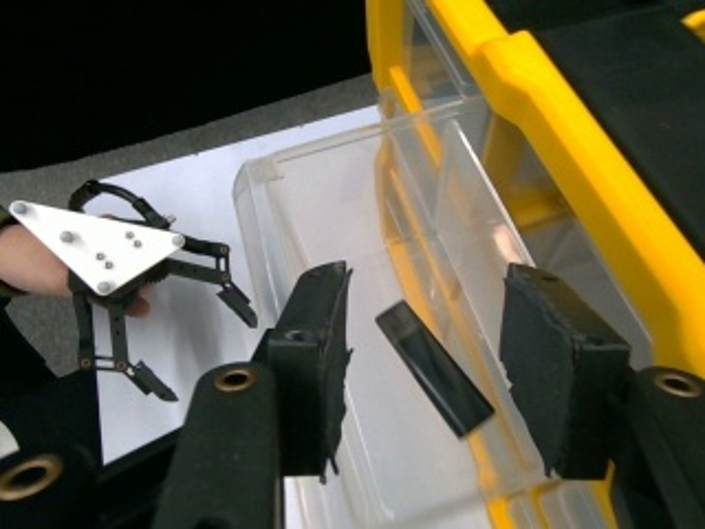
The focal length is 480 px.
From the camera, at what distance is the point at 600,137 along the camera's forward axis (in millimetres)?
132

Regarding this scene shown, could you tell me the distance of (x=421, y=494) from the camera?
37.2 cm

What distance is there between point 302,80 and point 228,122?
234 millimetres

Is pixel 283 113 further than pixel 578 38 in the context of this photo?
Yes

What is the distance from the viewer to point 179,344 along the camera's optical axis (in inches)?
17.66

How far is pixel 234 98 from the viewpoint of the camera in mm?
1194

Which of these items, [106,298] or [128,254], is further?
[106,298]

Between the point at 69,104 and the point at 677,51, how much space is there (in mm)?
1194

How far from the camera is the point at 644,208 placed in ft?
0.394

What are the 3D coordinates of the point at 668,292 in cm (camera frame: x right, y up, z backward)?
(7.6, -0.7, -11.0)

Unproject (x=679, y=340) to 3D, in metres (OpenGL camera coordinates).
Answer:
(0.077, -0.018, -0.109)

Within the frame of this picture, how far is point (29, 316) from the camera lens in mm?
1223

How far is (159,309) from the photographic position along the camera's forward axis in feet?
1.529

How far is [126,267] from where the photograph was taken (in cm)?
31.4

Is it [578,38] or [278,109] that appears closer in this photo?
[578,38]

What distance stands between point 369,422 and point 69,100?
1.021 metres

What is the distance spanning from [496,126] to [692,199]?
82 mm
